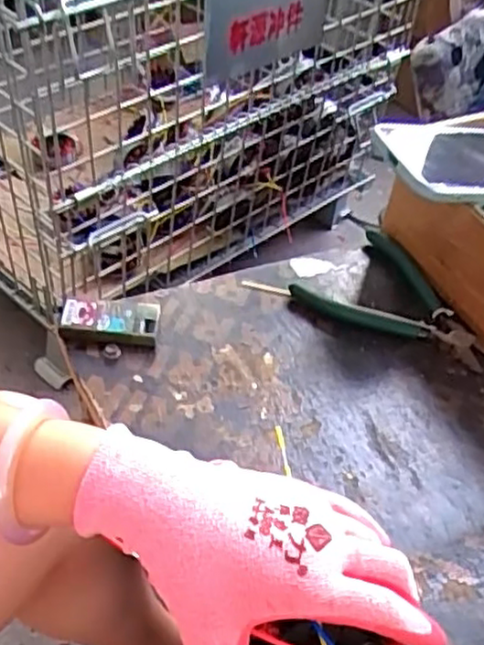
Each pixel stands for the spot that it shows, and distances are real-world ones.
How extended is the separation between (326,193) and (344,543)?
1246 millimetres

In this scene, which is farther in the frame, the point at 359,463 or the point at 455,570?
the point at 359,463

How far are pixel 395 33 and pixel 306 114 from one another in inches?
8.94

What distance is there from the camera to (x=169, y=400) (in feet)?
1.510

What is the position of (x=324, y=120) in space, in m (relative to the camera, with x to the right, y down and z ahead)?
(0.145, -0.345, 1.345)

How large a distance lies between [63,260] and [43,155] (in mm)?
140

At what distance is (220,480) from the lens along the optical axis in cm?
31.0

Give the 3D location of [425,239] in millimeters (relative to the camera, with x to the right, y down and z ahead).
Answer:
(146, -61, 586)

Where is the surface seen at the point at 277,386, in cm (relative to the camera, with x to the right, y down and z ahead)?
(2.4, 4.6, 47.8)

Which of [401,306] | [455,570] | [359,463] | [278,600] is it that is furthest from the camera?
[401,306]

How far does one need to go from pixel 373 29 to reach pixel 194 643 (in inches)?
48.81

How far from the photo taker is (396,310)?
54.2cm

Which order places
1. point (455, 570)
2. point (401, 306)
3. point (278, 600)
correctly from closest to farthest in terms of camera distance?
point (278, 600), point (455, 570), point (401, 306)

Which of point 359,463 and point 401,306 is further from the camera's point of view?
point 401,306

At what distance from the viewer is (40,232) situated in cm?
104.7

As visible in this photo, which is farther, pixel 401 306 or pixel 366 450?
pixel 401 306

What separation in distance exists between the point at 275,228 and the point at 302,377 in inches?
38.28

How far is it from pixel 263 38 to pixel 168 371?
76.0 centimetres

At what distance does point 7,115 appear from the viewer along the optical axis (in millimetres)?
1035

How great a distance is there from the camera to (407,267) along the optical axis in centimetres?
58.5

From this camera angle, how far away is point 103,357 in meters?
0.482

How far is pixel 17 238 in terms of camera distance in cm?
115.0

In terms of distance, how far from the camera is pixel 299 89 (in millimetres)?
1254
